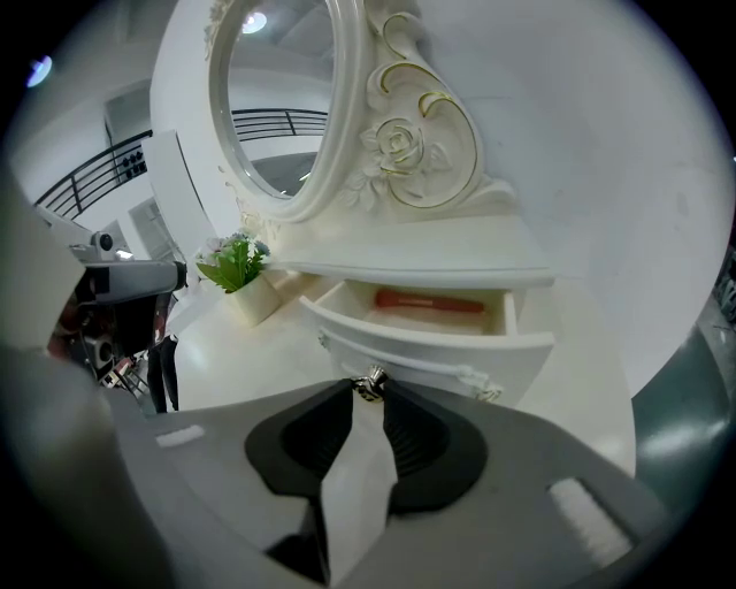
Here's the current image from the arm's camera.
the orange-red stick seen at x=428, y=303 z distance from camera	7 inches
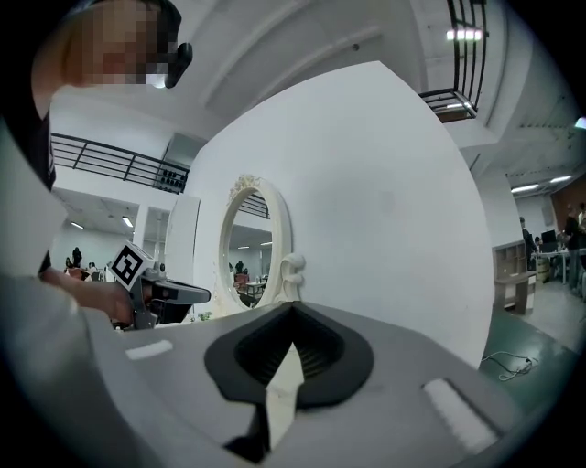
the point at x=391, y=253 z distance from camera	11 inches
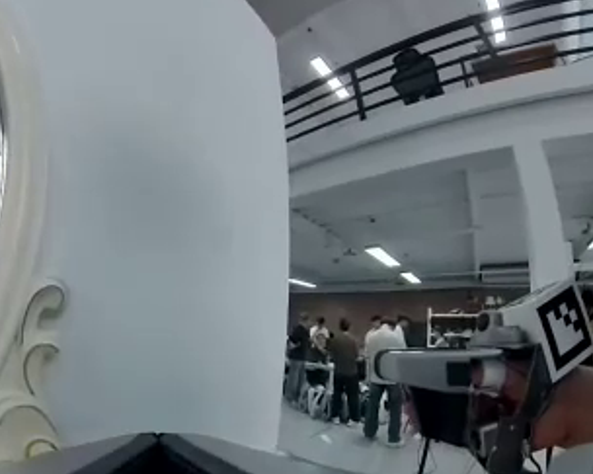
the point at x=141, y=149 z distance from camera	16 inches
